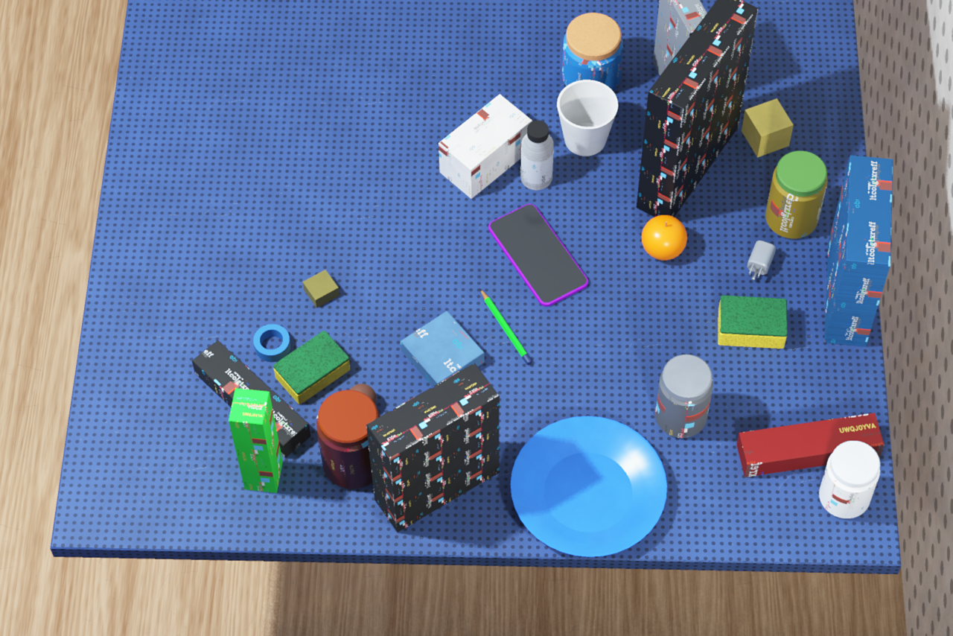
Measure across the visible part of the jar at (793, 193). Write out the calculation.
Real size ≈ 7.3 cm
Edges: (770, 188), (822, 200)
Size in pixels = √((822 − 770)² + (200 − 188)²) = 53 px
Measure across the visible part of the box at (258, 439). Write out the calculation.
Real size ≈ 5.7 cm
Edges: (234, 444), (277, 436)
Size in pixels = √((277 − 234)² + (444 − 436)²) = 44 px
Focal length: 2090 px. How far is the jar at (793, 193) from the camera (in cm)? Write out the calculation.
Distance from the camera = focal length × real size ÷ size in pixels = 2090 × 7.3 ÷ 53 = 287.9 cm
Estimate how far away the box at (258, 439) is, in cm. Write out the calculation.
Distance from the camera = focal length × real size ÷ size in pixels = 2090 × 5.7 ÷ 44 = 270.8 cm
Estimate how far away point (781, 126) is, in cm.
298.7
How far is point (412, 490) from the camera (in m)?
2.649
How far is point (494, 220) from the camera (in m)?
2.962
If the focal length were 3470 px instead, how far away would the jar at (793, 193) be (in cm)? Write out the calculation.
Distance from the camera = focal length × real size ÷ size in pixels = 3470 × 7.3 ÷ 53 = 477.9 cm
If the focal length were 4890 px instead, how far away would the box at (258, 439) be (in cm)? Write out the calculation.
Distance from the camera = focal length × real size ÷ size in pixels = 4890 × 5.7 ÷ 44 = 633.5 cm
